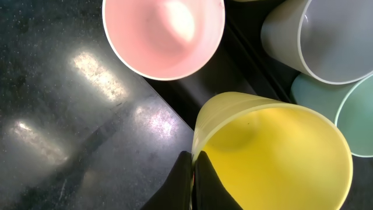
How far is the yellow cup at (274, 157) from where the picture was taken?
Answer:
About 5.4 in.
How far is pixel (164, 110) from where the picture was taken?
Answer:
About 8.9 in.
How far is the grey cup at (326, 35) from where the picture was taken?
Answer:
About 6.9 in.
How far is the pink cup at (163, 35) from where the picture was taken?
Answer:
About 7.8 in.
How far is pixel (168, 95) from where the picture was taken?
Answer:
About 8.7 in.
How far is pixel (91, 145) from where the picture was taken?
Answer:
About 9.3 in.
